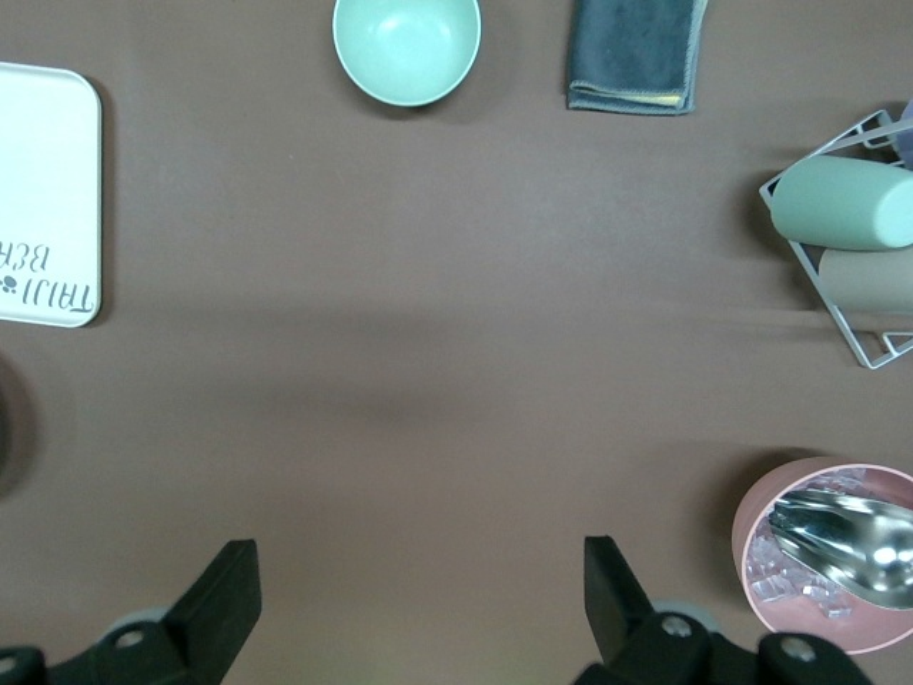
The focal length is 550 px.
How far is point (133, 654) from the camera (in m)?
0.10
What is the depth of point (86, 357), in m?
0.61
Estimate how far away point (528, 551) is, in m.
0.63
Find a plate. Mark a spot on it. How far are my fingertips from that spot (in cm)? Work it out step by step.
Where the fingertips would meet: pixel (423, 545), depth ≈ 16.4 cm
Plate: pixel (49, 106), depth ≈ 56.8 cm
Forward = object depth - fingertip depth = 56.8 - 16.4 = 40.4 cm
Right of the fingertips ≈ -41.5 cm
Down from the fingertips ≈ -30.7 cm
Straight-line distance = √(forward² + right² + down²) = √(40.4² + (-41.5)² + (-30.7)²) = 65.6 cm
